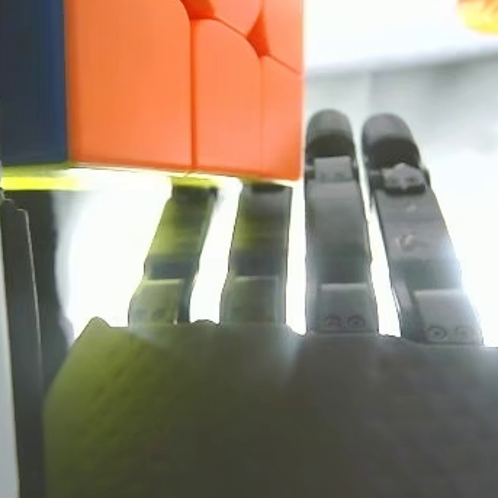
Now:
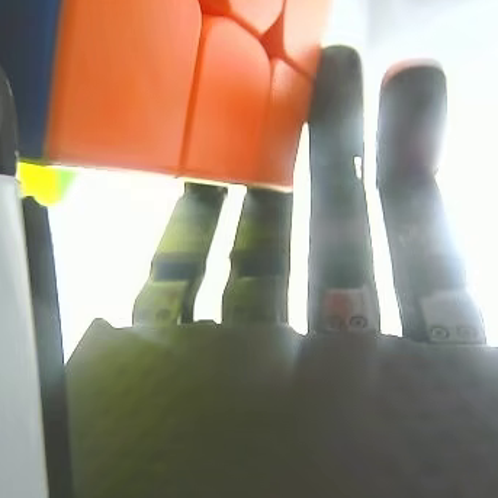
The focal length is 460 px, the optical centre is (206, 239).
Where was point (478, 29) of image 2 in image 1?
[479, 168]
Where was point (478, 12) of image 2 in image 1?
[478, 151]
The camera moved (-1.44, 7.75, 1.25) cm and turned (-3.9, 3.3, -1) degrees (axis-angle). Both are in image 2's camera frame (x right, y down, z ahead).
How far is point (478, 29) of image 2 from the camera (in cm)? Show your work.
Match in image 1: (479, 168)
Lens distortion: too large to triangulate
Depth ~ 30.8 cm
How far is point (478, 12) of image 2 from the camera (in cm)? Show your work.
Match in image 1: (478, 151)
Lens distortion: too large to triangulate
Depth ~ 30.7 cm
